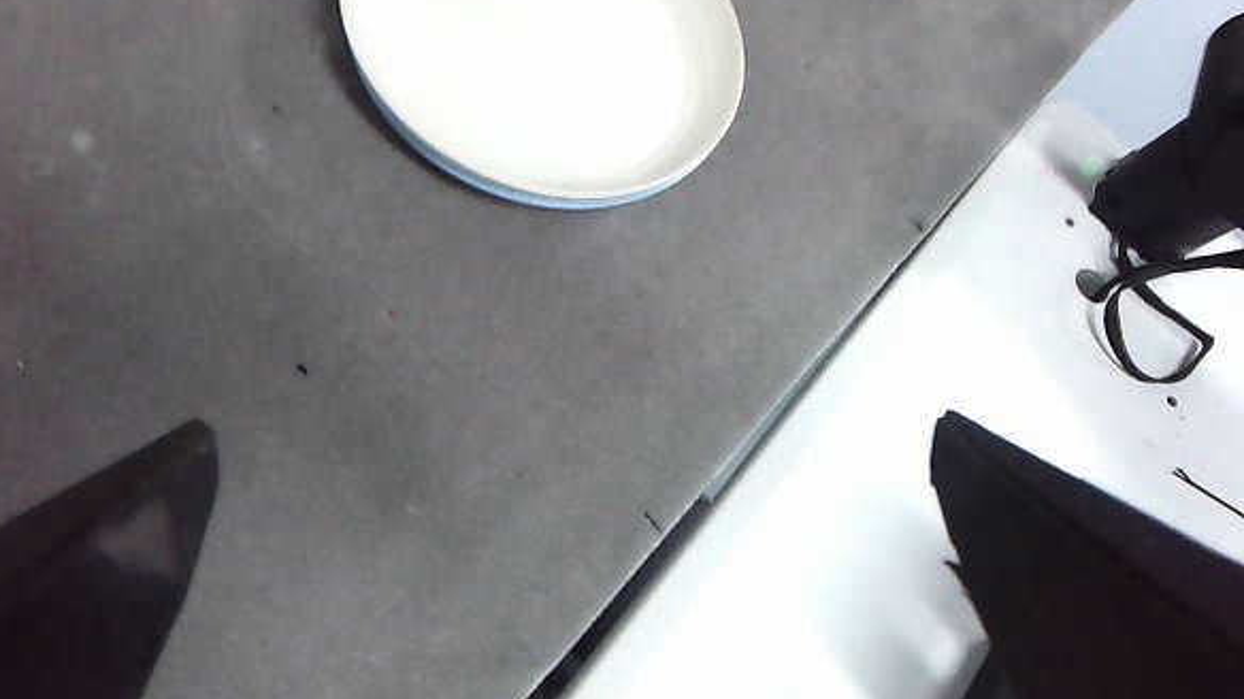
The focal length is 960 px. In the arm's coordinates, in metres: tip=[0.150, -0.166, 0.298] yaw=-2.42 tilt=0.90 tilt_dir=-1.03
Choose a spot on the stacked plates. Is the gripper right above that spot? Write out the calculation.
Stacked plates: pixel (544, 30)
Spot straight below the gripper: (415, 662)
Gap right in the picture ≈ 0.041 m
Gap up in the picture ≈ 0.296 m
Picture right, in the arm's axes = (cos(yaw), sin(yaw)) = (cos(-2.42), sin(-2.42)) = (-0.751, -0.661)
Picture up, in the arm's axes = (-sin(yaw), cos(yaw)) = (0.661, -0.751)
Move = gap right · picture right + gap up · picture up = 0.041 · (-0.751, -0.661) + 0.296 · (0.661, -0.751) = (0.165, -0.249) m
Target = tip + move = (0.150, -0.166) + (0.165, -0.249) = (0.315, -0.415) m
Length of the move = √(0.165² + (-0.249)²) = 0.299 m
Lined up (within 0.02 m)? 0.299 ≥ 0.02, so no
